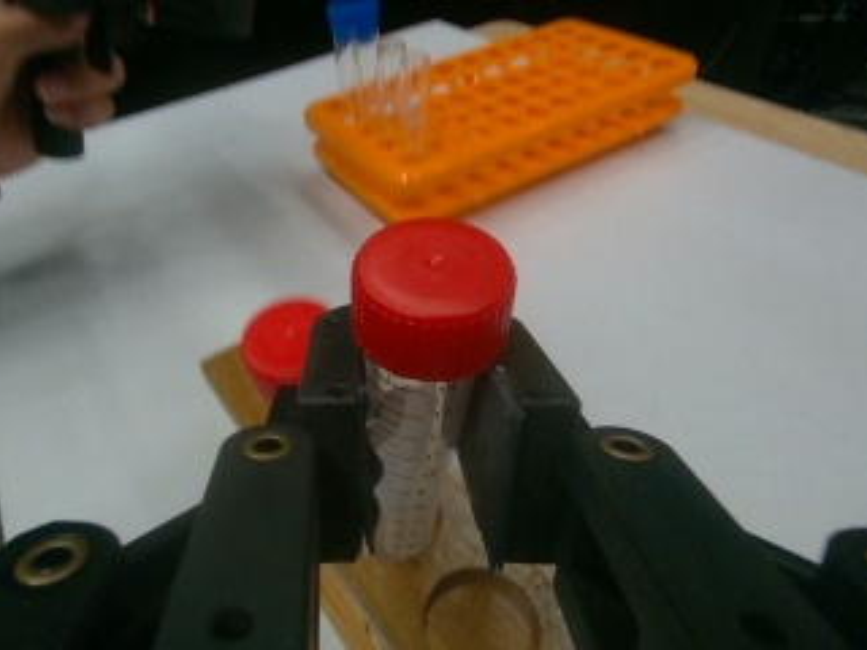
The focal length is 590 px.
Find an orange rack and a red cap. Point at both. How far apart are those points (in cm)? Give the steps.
Orange rack: at (551, 96), depth ≈ 37.3 cm
Red cap: at (432, 272), depth ≈ 7.9 cm
Offset in the image plane ≈ 18.0 cm
Depth offset = 37.3 - 7.9 = 29.4 cm
Straight-line distance = √(offset in the image plane² + depth offset²) = √(18.0² + 29.4²) = 34.5 cm
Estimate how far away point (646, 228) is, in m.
0.340
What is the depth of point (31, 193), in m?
0.446
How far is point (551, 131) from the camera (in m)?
0.353
